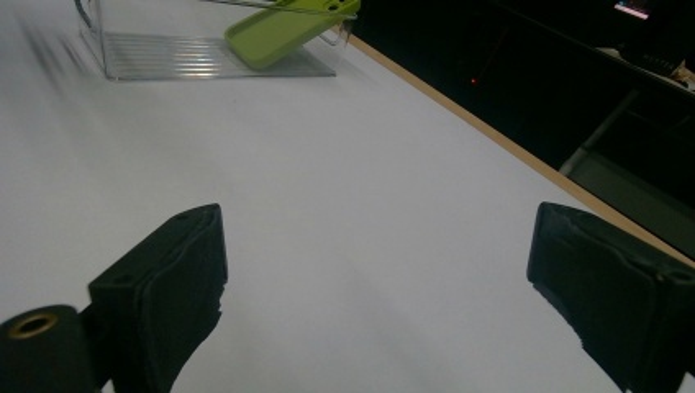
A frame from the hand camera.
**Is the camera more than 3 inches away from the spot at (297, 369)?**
Yep

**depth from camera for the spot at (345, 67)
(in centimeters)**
48.0 centimeters

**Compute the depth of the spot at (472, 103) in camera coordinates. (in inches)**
74.2 inches

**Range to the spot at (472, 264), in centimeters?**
25.9 centimeters

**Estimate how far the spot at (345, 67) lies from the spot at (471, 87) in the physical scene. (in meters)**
1.618 meters

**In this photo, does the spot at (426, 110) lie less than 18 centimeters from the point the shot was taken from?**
Nope

